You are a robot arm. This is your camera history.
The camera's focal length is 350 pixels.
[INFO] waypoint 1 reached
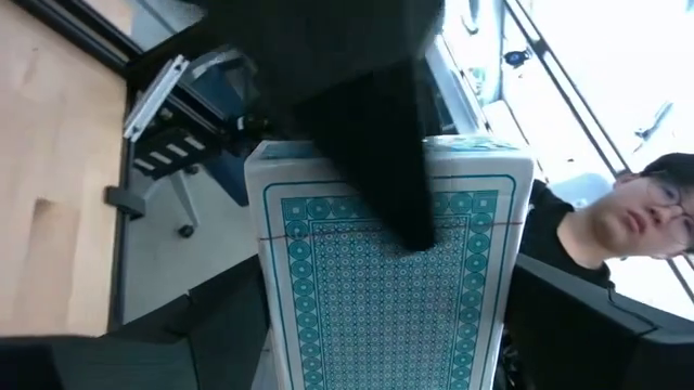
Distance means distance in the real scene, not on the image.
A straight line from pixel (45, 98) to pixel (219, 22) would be 50.7 centimeters long.
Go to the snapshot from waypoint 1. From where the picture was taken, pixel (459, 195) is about 8.1 centimeters away.
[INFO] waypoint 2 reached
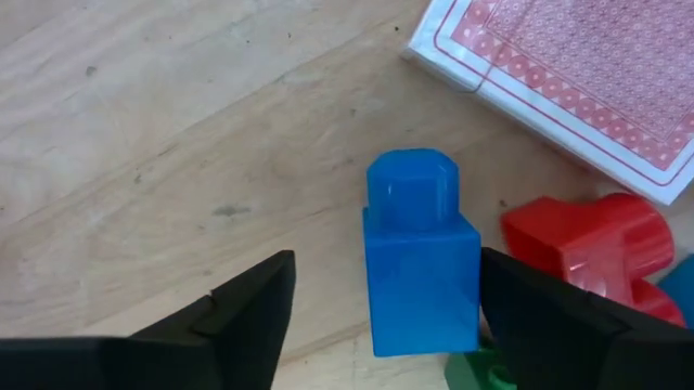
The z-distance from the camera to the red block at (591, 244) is 9.5 centimeters.
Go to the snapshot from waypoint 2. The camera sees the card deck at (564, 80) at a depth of 9.4 centimeters.
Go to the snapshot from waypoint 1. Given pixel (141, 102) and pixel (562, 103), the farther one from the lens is pixel (562, 103).
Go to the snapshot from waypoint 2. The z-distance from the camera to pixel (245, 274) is 8.6 centimeters.
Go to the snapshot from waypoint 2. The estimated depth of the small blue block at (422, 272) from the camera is 9.9 centimeters.
